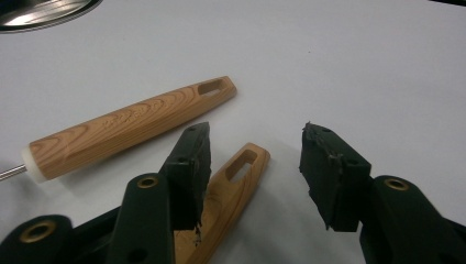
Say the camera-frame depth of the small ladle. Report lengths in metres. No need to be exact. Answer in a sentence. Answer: Its depth is about 0.11 m.
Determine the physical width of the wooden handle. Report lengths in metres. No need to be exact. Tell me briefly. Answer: About 0.02 m across.
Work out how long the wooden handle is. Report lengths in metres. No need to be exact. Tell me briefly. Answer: Roughly 0.12 m at its longest.
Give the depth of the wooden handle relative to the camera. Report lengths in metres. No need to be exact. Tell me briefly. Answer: Looks like 0.13 m.
